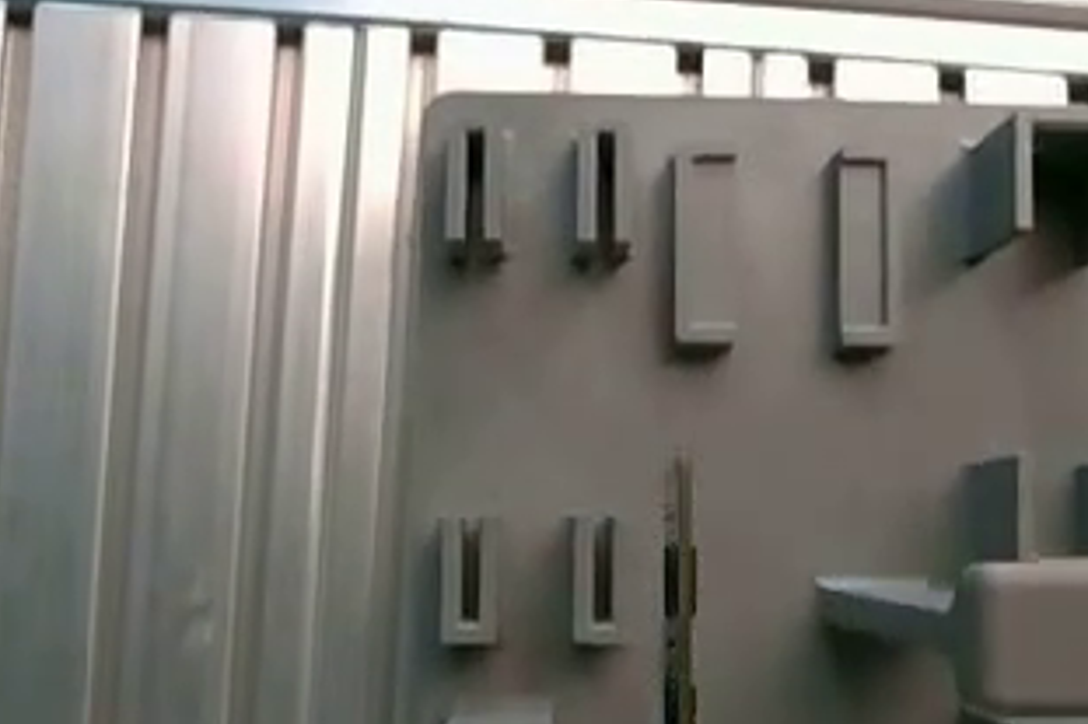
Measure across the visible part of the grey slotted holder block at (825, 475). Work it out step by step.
Physical span: about 19.4 cm
Endpoints: (404, 468), (1072, 480)
Span in the image = sqrt((1072 - 404)^2 + (480 - 468)^2) = 668 px
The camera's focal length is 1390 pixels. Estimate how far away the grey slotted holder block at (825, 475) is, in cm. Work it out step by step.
Distance from the camera = focal length * physical span / span in the image = 1390 * 19.4 / 668 = 40.4 cm
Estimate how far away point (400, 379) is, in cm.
40.4
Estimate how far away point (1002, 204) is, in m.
0.381
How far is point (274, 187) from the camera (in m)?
0.405
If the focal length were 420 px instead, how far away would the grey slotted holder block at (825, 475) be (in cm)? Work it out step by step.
Distance from the camera = focal length * physical span / span in the image = 420 * 19.4 / 668 = 12.2 cm
